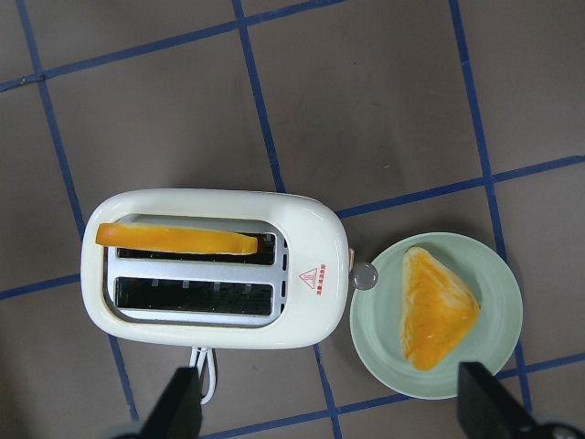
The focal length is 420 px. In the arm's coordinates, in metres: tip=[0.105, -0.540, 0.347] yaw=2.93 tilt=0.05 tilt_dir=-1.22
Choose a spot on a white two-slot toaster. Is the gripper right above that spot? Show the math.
White two-slot toaster: at (277, 297)
Going straight down, the gripper lands at: (316, 280)
Offset right in the picture ≈ -0.033 m
Offset up in the picture ≈ -0.014 m
Picture right, in the arm's axes = (cos(yaw), sin(yaw)) = (cos(2.93), sin(2.93)) = (-0.978, 0.210)
Picture up, in the arm's axes = (-sin(yaw), cos(yaw)) = (-0.210, -0.978)
Move = offset right × picture right + offset up × picture up = -0.033 × (-0.978, 0.210) + (-0.014) × (-0.210, -0.978) = (0.035, 0.007) m
Goal = tip + move = (0.105, -0.540) + (0.035, 0.007) = (0.140, -0.533) m
Length of the move = √(0.035² + 0.007²) = 0.036 m
Lined up (within 0.02 m)? 0.036 ≥ 0.02, so no
